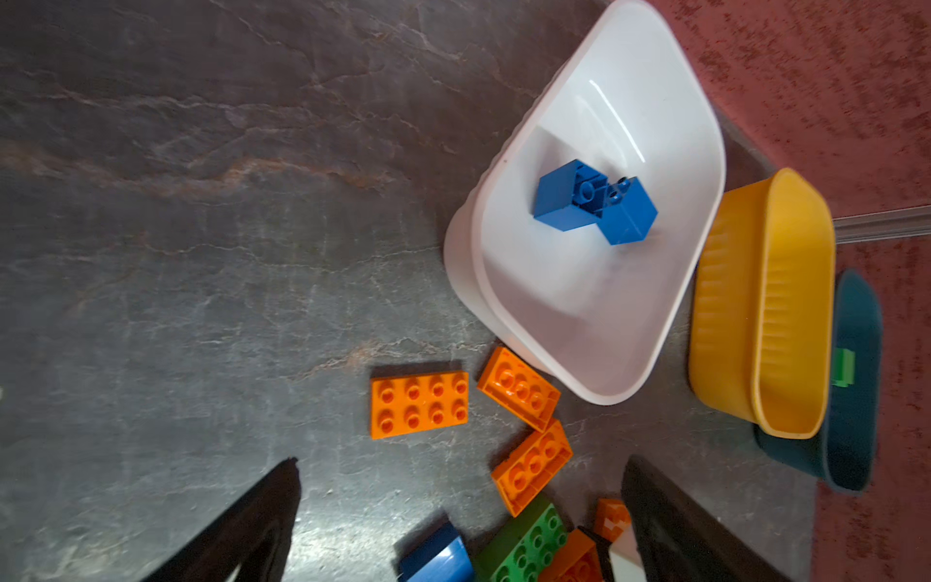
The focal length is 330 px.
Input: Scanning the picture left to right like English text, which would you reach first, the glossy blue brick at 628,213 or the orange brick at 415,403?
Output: The orange brick.
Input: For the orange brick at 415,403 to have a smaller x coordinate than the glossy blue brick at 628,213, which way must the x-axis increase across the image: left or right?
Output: Right.
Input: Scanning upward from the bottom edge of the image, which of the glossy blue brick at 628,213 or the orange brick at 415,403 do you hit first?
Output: The orange brick.
